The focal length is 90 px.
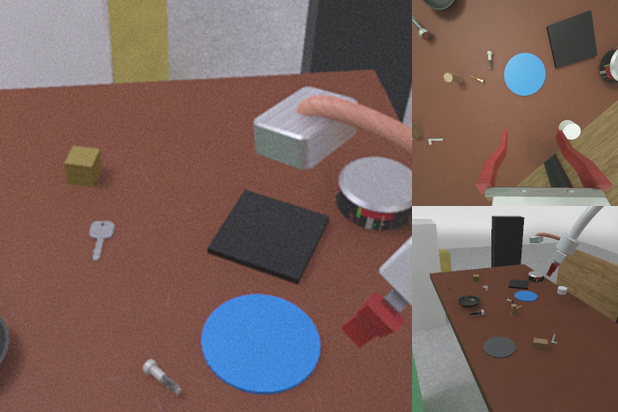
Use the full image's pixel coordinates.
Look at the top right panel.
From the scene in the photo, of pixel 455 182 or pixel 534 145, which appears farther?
pixel 455 182

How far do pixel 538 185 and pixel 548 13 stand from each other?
80.6 cm

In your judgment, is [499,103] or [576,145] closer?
[499,103]

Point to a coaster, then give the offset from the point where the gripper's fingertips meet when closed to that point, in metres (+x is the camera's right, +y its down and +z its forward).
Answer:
[524,74], offset (0.001, -0.118, 0.103)

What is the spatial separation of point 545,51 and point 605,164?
0.532 m

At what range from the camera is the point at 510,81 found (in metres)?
0.236

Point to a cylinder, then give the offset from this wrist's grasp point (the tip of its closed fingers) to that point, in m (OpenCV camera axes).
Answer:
(453, 78), offset (-0.166, -0.101, 0.080)

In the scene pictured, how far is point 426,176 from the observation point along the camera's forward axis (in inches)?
12.28

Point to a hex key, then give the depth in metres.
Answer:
(434, 139), 0.277 metres

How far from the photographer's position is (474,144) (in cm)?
28.0

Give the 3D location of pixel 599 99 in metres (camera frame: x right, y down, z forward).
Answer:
(0.220, -0.010, 0.237)

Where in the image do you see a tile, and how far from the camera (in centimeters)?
(572, 39), 20.9 centimeters

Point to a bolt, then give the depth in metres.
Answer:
(478,79), 0.236 metres

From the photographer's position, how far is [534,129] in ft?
0.859

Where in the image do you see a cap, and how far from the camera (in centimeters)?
(569, 129), 23.0 centimeters

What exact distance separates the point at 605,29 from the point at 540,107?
0.761 ft

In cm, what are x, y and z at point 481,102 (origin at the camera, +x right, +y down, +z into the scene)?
(-9.5, -0.1, 25.5)

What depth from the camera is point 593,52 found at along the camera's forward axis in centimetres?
21.1

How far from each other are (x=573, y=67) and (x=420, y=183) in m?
0.611

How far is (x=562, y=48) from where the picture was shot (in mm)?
213

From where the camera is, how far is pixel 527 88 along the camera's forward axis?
237 millimetres

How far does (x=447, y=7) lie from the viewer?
0.198 meters

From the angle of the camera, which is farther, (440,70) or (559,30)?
(440,70)
